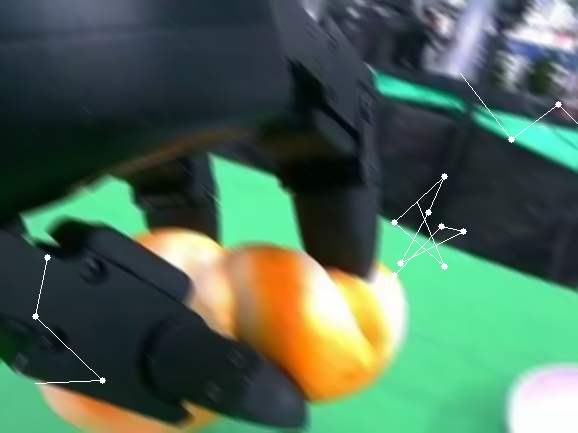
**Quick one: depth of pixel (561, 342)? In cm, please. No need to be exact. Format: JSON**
{"value_cm": 37}

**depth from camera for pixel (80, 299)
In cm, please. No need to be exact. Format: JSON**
{"value_cm": 8}

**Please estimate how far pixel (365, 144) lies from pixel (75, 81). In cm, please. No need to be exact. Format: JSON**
{"value_cm": 9}

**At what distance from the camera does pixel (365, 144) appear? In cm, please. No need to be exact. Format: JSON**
{"value_cm": 14}

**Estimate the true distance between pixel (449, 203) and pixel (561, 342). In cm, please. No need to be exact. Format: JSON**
{"value_cm": 63}

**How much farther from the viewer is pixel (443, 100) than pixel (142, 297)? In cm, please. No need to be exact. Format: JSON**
{"value_cm": 86}

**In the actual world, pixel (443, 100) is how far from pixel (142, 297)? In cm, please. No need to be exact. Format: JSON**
{"value_cm": 95}

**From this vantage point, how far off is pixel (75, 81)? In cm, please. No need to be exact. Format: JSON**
{"value_cm": 6}

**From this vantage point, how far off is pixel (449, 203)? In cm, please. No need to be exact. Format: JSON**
{"value_cm": 98}

